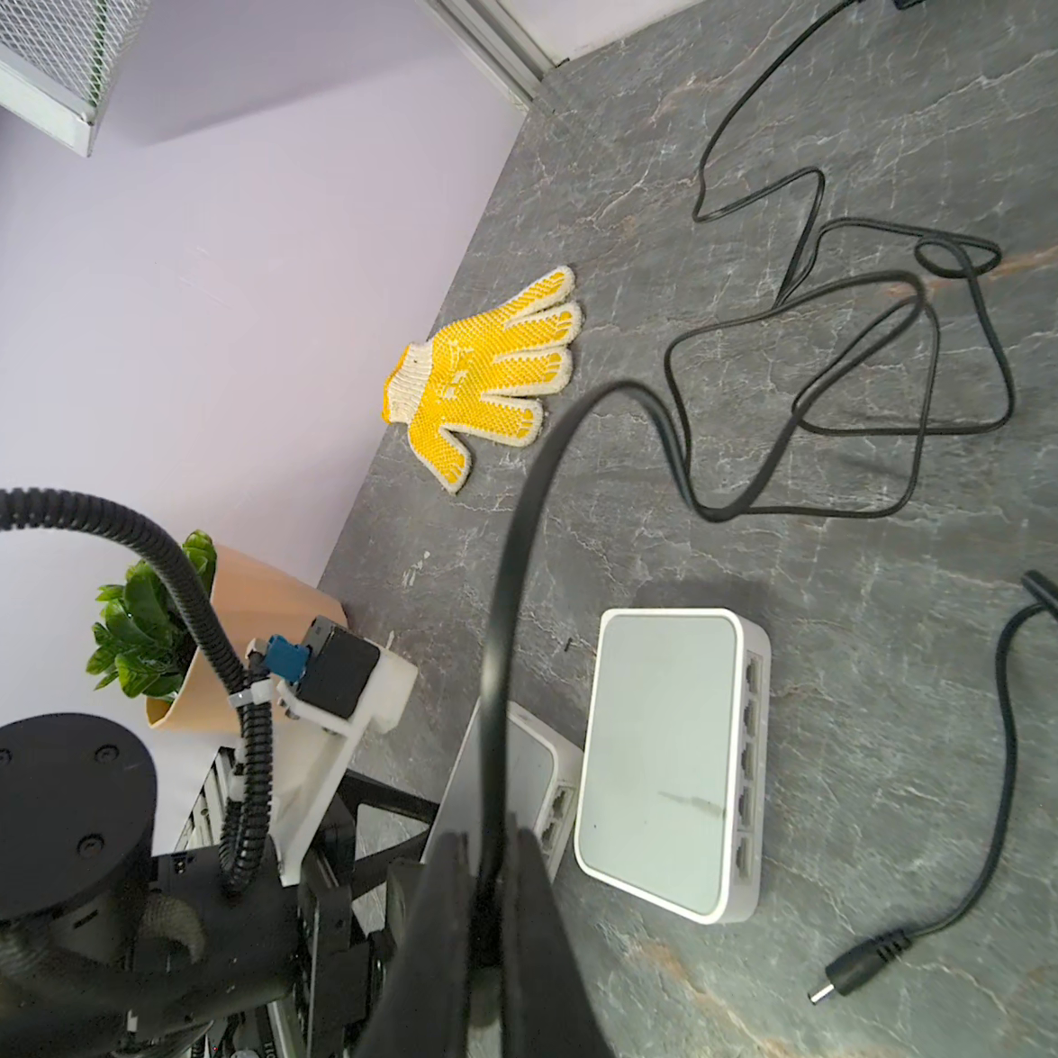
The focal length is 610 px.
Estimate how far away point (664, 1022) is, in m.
0.229
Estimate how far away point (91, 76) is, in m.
0.328
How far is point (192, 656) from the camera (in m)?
0.460
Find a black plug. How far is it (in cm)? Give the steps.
Location: (863, 962)
Opposite edges: (811, 1000), (904, 930)
Size in the image = √((904 - 811)² + (1000 - 930)²) = 116 px
True size ≈ 3.7 cm
Depth = focal length · true size / size in the image = 610 · 3.7 / 116 = 19.5 cm
